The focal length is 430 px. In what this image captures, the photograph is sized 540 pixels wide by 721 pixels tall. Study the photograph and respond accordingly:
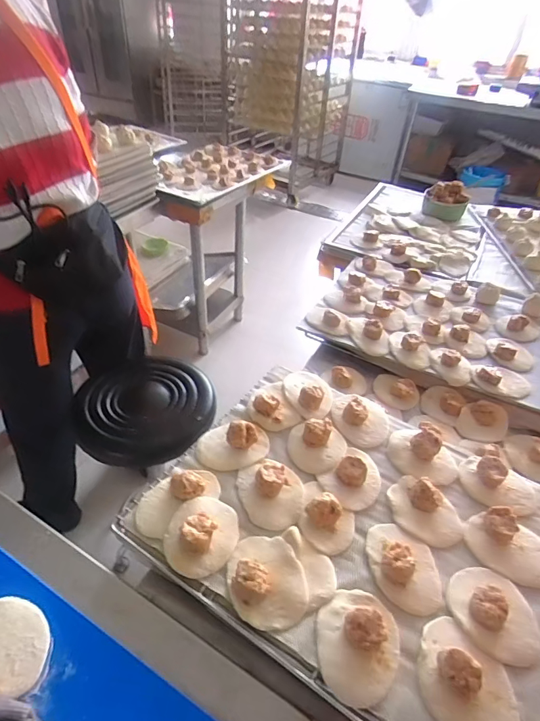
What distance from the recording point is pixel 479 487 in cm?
61.2

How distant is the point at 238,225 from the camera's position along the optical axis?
203.0 centimetres

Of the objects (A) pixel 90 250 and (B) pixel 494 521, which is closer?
(B) pixel 494 521

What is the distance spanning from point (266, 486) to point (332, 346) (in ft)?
1.338

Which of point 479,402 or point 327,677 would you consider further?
point 479,402

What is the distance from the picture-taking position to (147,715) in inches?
16.83

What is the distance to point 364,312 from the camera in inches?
38.84

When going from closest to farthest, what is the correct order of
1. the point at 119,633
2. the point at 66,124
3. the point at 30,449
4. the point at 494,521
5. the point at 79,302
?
the point at 119,633 < the point at 494,521 < the point at 66,124 < the point at 79,302 < the point at 30,449

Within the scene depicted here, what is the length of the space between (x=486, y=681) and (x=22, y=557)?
0.541 m

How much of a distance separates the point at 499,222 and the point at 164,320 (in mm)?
1362

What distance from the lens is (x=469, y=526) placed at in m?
0.559

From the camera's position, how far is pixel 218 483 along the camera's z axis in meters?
0.601

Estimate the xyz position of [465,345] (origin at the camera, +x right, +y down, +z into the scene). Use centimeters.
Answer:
(41.0, -3.1, 90.1)

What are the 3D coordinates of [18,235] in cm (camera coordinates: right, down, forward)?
(-44.9, -22.3, 76.6)

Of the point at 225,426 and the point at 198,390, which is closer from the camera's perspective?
the point at 225,426

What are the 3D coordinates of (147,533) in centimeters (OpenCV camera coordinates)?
(-15.4, 21.8, 54.1)

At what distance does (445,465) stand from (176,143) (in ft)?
6.680

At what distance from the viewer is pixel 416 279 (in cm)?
108.8

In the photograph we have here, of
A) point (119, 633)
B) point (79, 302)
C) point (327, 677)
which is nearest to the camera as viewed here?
point (327, 677)

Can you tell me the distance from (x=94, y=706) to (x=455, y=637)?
0.382 m

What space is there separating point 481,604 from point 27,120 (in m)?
0.974

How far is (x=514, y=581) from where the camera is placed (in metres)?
0.521

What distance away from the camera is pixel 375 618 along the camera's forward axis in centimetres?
45.6
